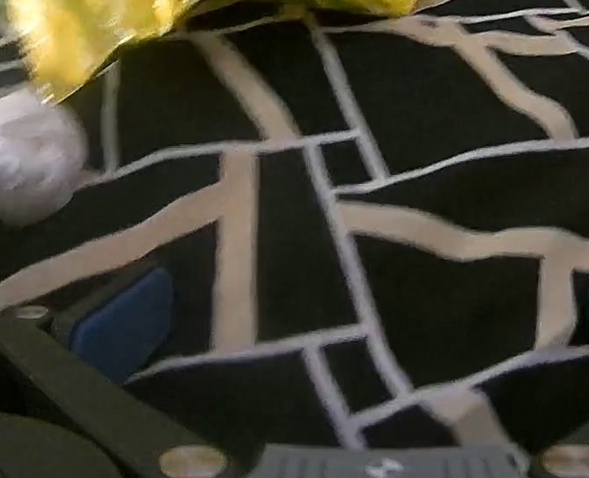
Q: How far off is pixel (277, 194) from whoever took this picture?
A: 17.8 cm
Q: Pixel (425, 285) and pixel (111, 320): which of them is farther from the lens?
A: Pixel (425, 285)
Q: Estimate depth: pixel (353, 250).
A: 16.4 cm
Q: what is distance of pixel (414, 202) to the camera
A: 17.2 cm
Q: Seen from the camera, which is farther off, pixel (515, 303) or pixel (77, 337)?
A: Pixel (515, 303)
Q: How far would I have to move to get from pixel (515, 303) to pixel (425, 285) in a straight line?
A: 2.2 cm
